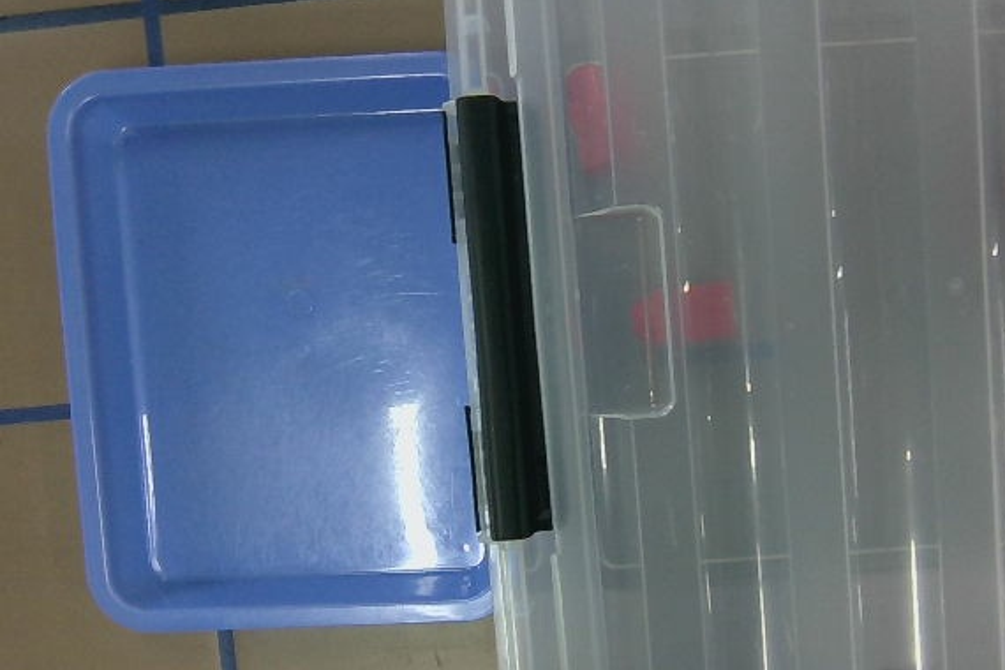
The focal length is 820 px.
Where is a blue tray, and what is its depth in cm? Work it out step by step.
Position in the image: (260, 265)
Edges: (243, 64), (290, 624)
Apparent size = √((290 − 243)² + (624 − 64)²) = 562 px
Physical size ≈ 33.4 cm
Distance from the camera = focal length × physical size ÷ apparent size = 820 × 33.4 ÷ 562 = 48.7 cm
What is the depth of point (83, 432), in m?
0.487
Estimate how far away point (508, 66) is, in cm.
33.2
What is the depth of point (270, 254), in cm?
50.2
